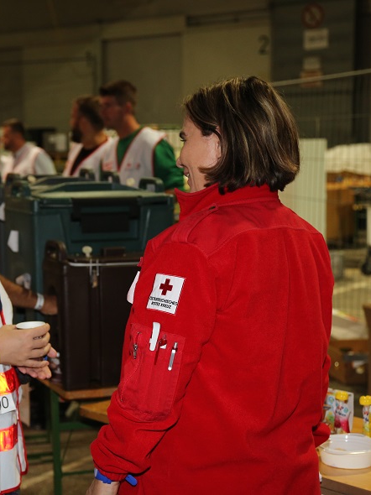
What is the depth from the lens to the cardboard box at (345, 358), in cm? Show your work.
Opposite edges: (348, 339), (348, 385)
True span across the view ≈ 30.8 cm
Span in the image = 385 - 339 = 46 px
Focal length ≈ 810 px
Depth = focal length · true span / span in the image = 810 · 30.8 / 46 = 542.3 cm
